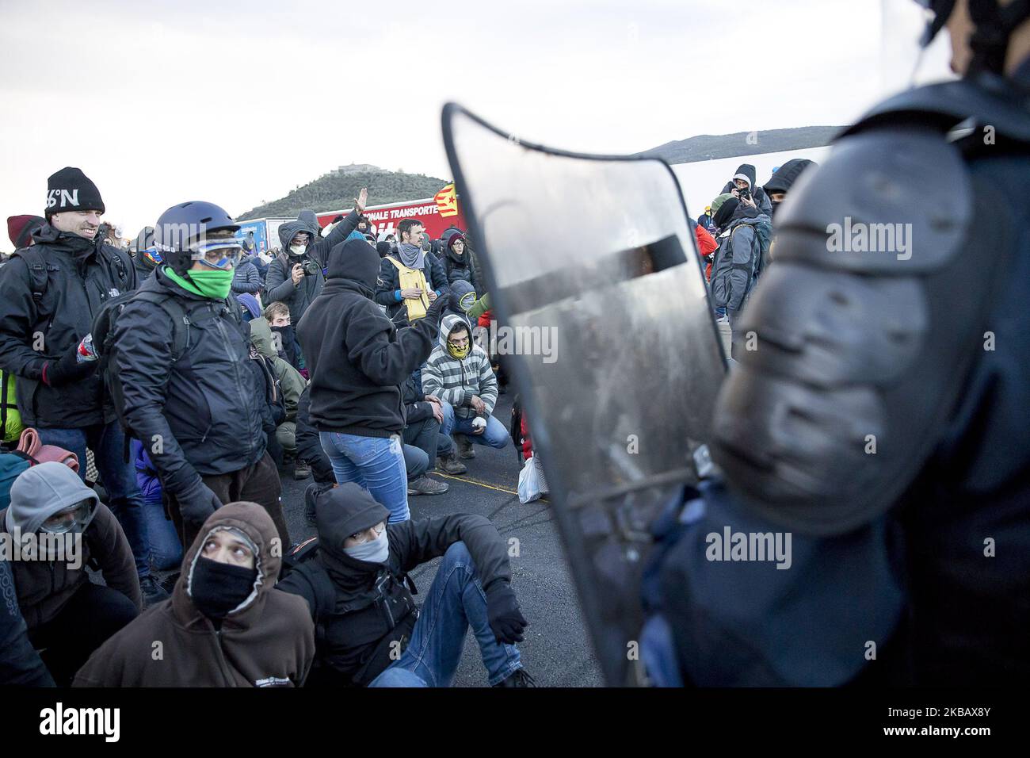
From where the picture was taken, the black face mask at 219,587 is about 214 cm away.
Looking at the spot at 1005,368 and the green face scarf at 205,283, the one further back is the green face scarf at 205,283.
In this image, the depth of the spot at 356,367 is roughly 298 cm.
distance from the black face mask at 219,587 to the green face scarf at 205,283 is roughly 96 cm
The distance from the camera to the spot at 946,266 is 98 cm.
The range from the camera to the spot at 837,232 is 98 cm.
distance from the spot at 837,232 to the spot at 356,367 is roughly 218 cm
